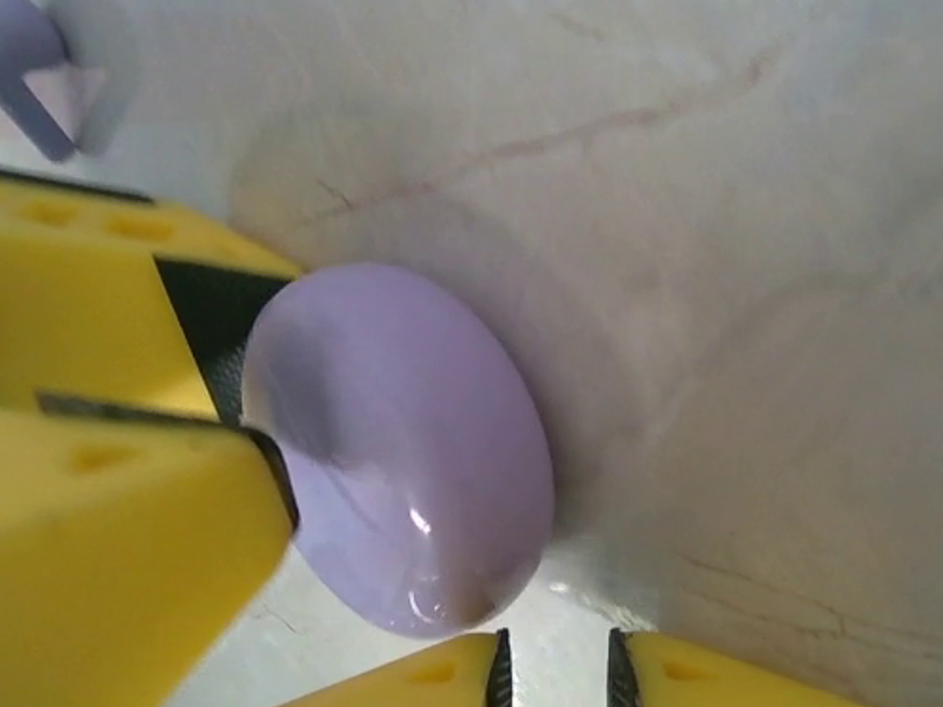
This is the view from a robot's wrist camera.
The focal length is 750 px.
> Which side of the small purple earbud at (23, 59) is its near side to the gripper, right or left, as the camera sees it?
right
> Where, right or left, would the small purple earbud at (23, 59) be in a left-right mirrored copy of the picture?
right
